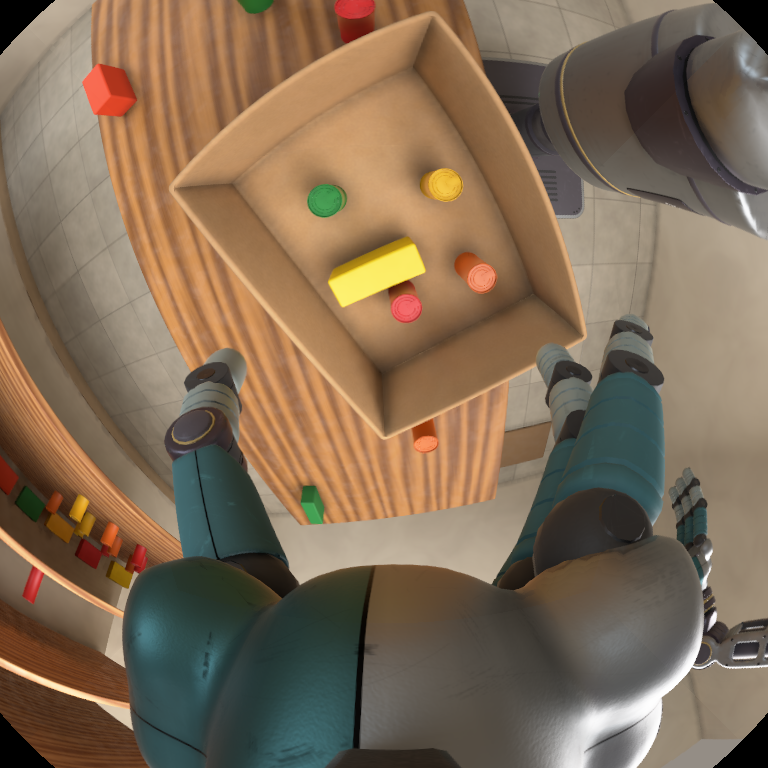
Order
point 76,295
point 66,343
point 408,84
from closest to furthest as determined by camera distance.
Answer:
point 408,84 → point 76,295 → point 66,343

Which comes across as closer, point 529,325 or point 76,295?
point 529,325

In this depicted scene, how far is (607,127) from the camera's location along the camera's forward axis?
0.25 m

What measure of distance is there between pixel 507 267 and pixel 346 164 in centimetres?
39.4

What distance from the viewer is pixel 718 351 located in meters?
0.85

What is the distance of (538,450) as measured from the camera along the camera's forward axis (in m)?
2.06

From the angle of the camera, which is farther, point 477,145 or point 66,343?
point 66,343

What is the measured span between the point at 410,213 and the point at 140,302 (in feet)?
5.26

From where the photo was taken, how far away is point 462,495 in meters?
1.11

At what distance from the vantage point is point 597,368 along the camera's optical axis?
1.66m

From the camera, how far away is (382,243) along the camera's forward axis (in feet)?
1.84

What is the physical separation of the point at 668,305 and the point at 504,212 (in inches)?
61.65

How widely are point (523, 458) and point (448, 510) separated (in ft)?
2.34

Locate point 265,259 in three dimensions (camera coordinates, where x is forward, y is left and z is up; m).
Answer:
(0.463, 0.202, 0.212)

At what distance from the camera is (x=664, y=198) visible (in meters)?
0.28

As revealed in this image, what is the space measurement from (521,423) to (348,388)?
1.72m

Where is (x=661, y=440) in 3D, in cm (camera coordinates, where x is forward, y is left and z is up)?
(6.3, -8.3, -1.7)

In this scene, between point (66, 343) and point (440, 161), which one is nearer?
point (440, 161)

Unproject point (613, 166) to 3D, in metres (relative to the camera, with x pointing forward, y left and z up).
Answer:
(0.314, -0.386, 0.366)

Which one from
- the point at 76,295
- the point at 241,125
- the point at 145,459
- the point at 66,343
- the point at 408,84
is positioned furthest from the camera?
the point at 145,459

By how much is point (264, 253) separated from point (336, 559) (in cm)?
224.4

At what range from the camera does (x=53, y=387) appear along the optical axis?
126.4cm

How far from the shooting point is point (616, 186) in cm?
37.3
